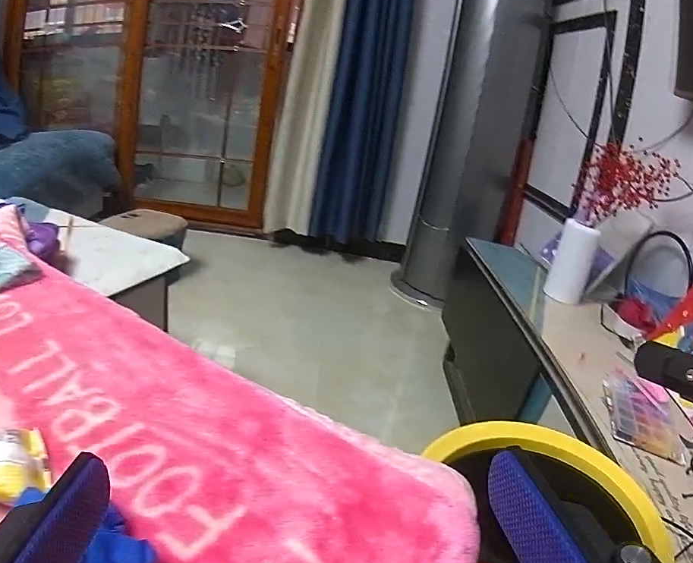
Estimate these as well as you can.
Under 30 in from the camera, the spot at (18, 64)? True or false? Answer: false
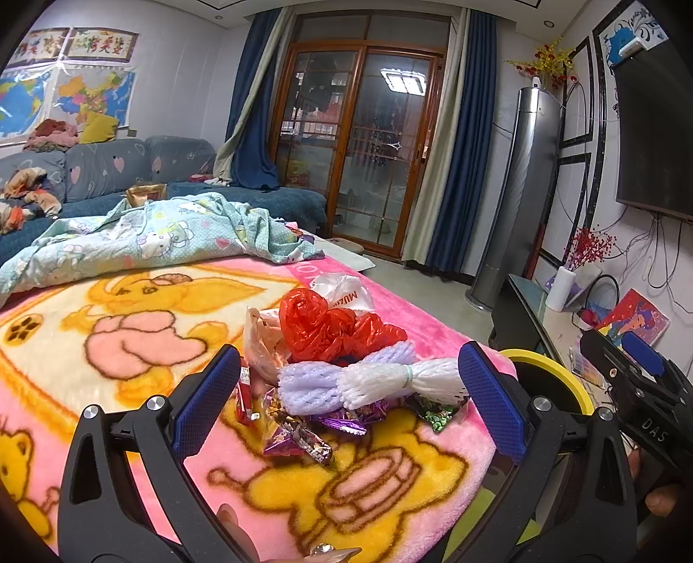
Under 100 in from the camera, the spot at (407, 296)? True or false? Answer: true
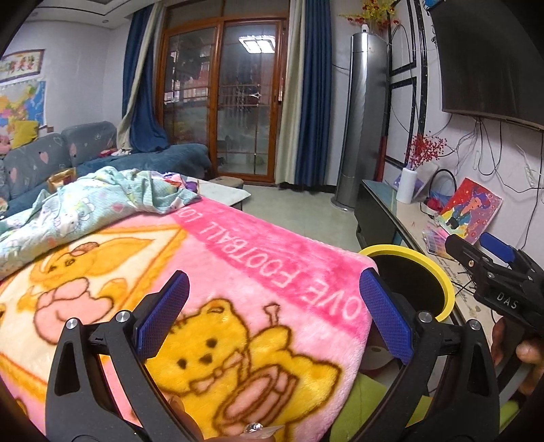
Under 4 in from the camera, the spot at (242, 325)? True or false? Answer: false
